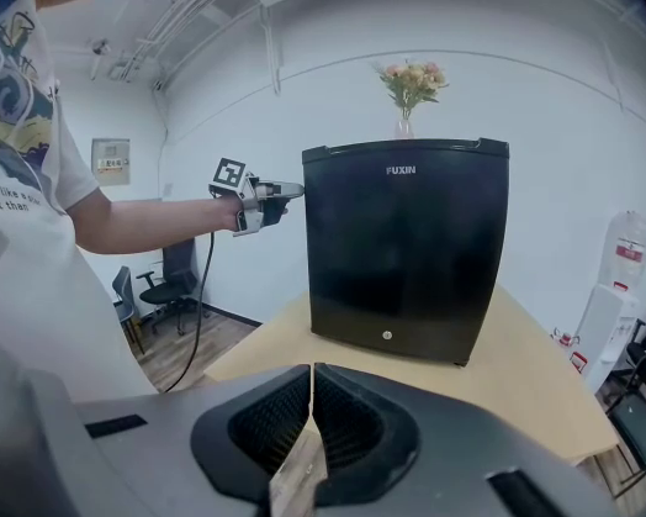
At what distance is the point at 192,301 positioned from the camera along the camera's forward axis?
2.121 meters

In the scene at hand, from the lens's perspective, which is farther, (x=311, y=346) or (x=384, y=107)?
(x=384, y=107)

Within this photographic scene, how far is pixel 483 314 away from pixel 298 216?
1176 millimetres

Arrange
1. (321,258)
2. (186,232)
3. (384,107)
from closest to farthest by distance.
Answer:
(186,232) → (321,258) → (384,107)

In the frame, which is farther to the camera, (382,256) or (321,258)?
(321,258)

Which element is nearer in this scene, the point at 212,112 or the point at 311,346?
the point at 311,346

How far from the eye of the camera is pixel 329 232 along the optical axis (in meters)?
0.399

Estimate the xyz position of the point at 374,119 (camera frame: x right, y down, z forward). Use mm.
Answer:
(310, -835, 973)

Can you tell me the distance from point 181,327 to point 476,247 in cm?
243.0

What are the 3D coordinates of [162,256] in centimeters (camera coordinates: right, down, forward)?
(-202.1, -6.4, 189.7)

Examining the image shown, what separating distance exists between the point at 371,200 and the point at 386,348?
33.6cm

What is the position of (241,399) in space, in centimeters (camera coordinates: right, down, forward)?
(-3.2, 5.6, 5.8)

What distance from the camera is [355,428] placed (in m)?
0.062

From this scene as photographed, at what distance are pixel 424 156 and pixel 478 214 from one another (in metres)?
0.140

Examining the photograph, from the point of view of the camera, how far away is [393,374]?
36.5 centimetres

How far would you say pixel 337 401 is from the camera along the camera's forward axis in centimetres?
7.5

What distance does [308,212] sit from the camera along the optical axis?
1.352 ft

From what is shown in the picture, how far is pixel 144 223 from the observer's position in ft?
0.793

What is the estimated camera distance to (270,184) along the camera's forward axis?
36.0cm

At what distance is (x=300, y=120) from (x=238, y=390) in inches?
57.86

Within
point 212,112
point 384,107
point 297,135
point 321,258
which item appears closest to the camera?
point 321,258

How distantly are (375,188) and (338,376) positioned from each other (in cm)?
33.4

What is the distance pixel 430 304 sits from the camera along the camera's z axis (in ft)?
1.136
